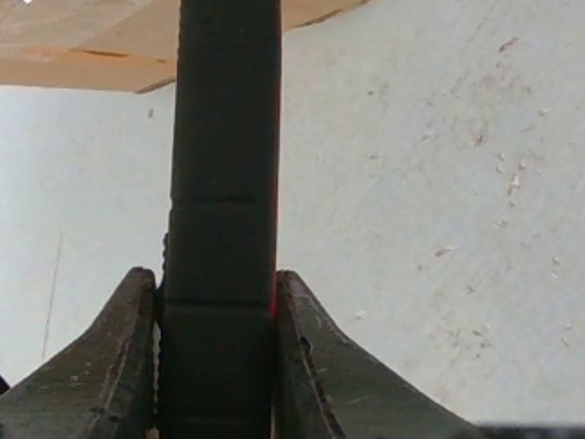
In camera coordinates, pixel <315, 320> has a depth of 115 millimetres.
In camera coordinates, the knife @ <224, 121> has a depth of 116 millimetres.
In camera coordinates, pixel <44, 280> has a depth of 311 millimetres.
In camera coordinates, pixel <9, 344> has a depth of 324 millimetres.
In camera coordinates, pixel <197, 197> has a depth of 114 millimetres.
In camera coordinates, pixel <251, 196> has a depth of 115 millimetres.
